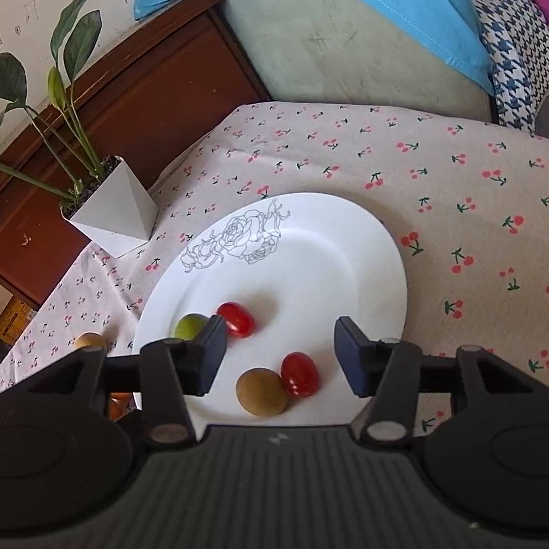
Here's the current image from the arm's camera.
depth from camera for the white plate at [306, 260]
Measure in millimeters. Approximately 249 mm.
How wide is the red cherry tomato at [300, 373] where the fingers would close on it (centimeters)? Approximately 1.8 cm.
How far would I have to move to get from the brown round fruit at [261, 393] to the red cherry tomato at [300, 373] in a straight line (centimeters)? Approximately 2.2 cm.
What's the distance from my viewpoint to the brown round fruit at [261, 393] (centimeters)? Approximately 17.6 cm.
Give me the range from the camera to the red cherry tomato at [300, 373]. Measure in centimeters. Approximately 17.9 cm.
